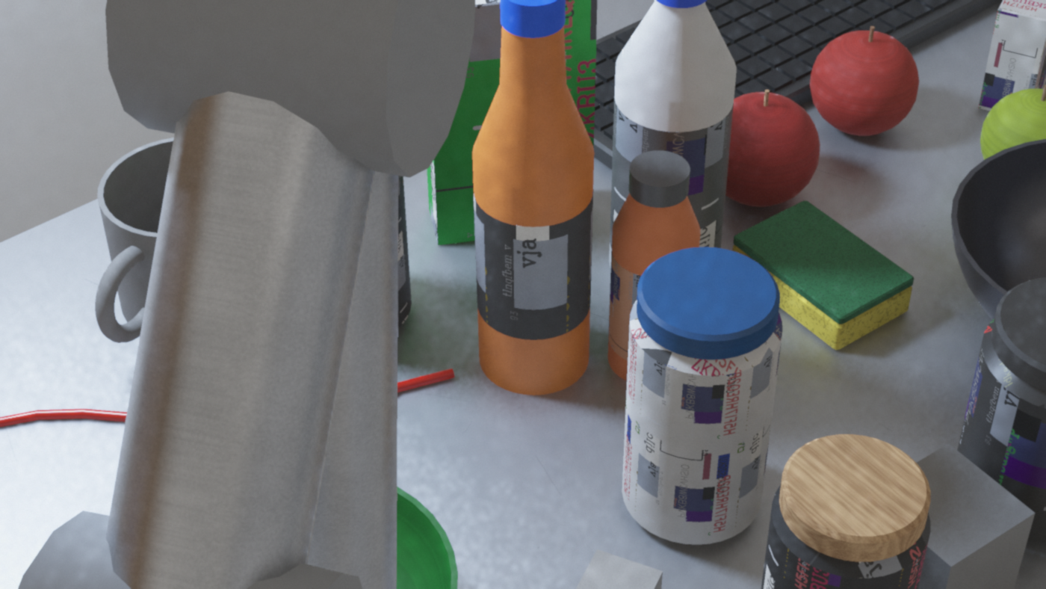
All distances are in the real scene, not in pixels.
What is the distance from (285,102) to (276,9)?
2.2 centimetres

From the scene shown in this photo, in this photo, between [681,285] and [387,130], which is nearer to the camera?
[387,130]

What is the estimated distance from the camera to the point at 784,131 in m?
1.00

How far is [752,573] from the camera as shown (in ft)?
2.73

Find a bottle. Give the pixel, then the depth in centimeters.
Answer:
(533, 211), 84.3 centimeters

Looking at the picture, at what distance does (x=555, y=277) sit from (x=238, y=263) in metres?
0.46

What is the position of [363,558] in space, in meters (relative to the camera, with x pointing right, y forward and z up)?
(-0.047, 0.511, -0.078)

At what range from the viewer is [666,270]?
30.99 inches

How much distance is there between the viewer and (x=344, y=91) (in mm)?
408

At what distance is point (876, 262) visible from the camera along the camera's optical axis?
0.96 metres

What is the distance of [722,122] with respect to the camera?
0.92 m

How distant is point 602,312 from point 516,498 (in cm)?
14.7

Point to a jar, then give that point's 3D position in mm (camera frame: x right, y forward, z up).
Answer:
[700,394], at (79, 772, -44)

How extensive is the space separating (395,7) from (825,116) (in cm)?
71.8

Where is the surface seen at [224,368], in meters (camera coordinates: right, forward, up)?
(-0.072, 0.418, -0.018)

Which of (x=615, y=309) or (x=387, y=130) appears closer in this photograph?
(x=387, y=130)

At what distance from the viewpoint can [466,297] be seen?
98.5cm

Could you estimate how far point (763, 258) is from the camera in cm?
96.9

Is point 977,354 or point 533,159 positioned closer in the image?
point 533,159
